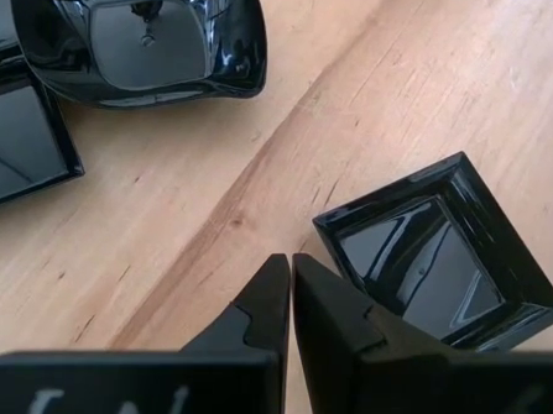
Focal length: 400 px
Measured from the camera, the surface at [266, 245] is 14.3cm away.
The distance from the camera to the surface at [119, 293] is 13.1cm.
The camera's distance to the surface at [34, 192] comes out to 12.8cm.
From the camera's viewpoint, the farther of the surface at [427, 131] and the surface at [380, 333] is the surface at [427, 131].
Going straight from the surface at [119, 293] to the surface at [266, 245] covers 5.3cm.
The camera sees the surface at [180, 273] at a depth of 13.6cm.
